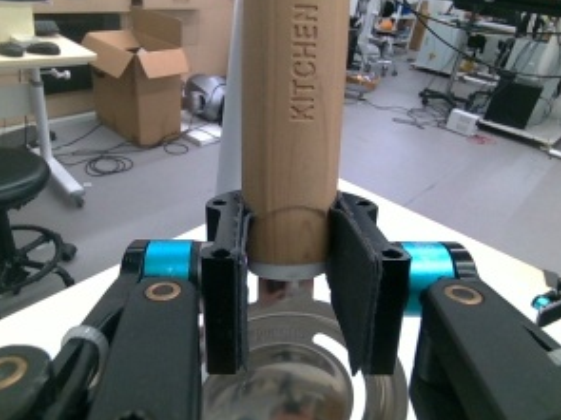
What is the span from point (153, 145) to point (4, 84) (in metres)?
0.828

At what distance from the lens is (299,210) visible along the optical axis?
0.320 ft

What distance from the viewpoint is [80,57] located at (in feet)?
4.622

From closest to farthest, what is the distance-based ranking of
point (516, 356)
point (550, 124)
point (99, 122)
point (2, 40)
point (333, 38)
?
point (516, 356) → point (333, 38) → point (2, 40) → point (99, 122) → point (550, 124)

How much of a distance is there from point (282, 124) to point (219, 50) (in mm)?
3261

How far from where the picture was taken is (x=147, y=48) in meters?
2.392

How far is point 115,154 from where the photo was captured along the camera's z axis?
2.175 meters

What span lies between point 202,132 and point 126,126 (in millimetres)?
458

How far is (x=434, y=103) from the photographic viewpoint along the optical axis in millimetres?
3967

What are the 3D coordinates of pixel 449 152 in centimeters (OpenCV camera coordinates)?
(115.2, -39.2, 292.2)

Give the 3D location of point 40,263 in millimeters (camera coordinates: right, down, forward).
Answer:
(-760, 169, 1248)

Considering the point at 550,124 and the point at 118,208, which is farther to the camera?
the point at 550,124

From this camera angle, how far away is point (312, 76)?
0.297ft

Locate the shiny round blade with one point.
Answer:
[291,386]

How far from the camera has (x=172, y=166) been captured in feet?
7.081

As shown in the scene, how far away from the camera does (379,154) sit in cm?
273.0

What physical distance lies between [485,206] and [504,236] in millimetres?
288

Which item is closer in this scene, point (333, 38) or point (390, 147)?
point (333, 38)
